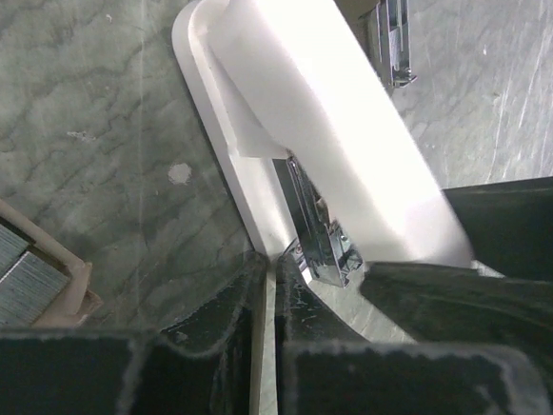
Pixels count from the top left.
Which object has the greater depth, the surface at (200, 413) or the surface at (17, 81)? The surface at (17, 81)
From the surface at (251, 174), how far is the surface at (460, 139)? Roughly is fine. ~177mm
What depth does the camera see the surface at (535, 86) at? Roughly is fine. ~329mm
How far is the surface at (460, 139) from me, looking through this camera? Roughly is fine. ~253mm
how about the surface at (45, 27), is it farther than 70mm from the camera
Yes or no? Yes
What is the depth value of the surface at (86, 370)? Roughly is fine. ~33mm
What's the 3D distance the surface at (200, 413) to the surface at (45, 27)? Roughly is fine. ~92mm
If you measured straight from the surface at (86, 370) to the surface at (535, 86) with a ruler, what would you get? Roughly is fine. ~390mm
